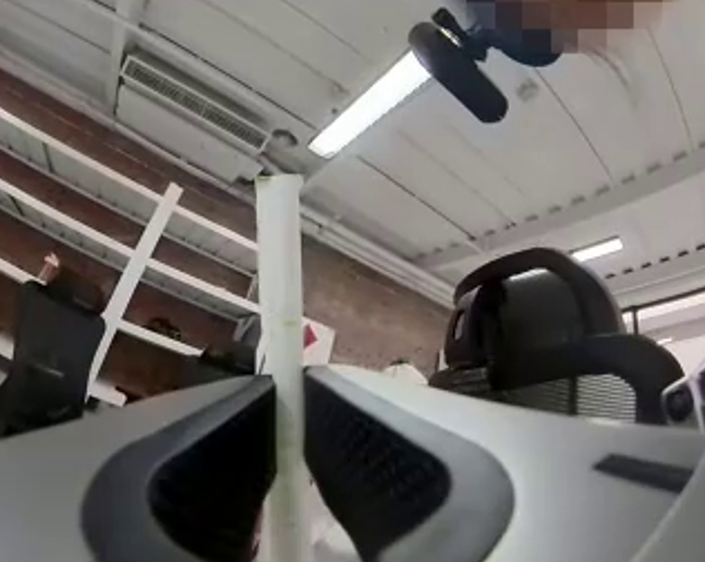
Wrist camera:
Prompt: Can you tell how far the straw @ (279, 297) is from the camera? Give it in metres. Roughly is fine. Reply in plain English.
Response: It's about 0.1 m away.

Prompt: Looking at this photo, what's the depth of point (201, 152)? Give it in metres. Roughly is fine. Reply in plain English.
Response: I'd estimate 2.3 m.

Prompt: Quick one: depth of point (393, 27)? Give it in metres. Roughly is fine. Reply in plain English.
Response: It's 1.6 m away.

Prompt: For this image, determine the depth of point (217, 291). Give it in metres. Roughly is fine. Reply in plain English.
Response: It's roughly 1.9 m from the lens.

